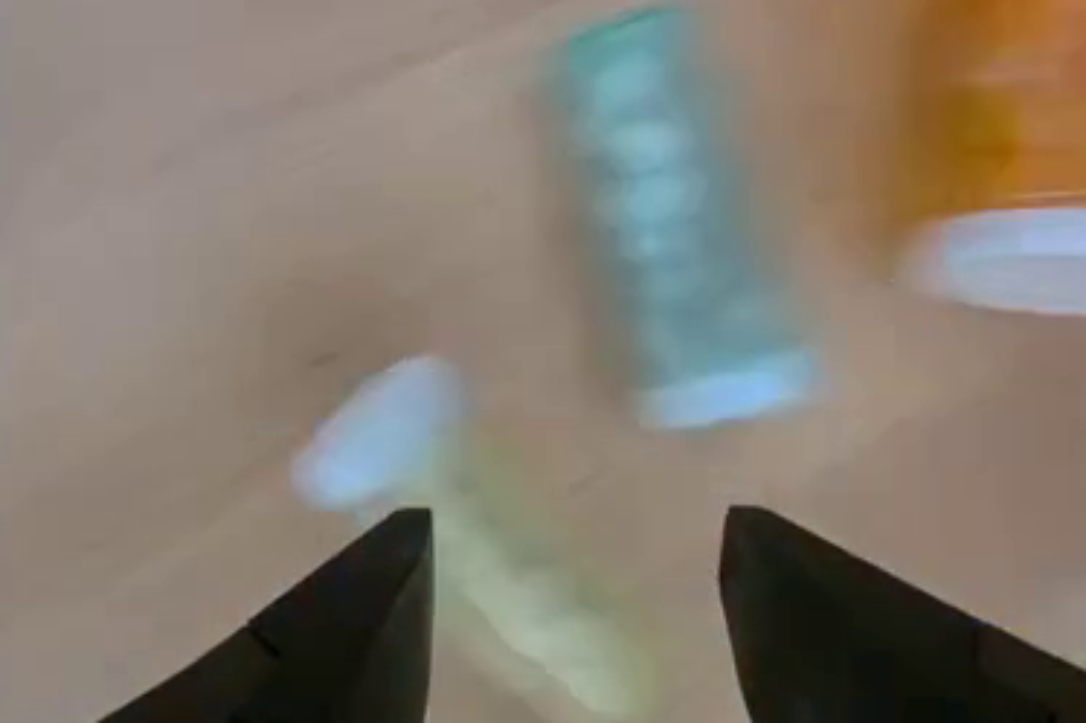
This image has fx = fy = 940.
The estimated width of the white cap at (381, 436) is 16 millimeters.
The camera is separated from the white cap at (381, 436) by 156 millimeters.
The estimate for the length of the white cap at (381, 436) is 32 millimeters.
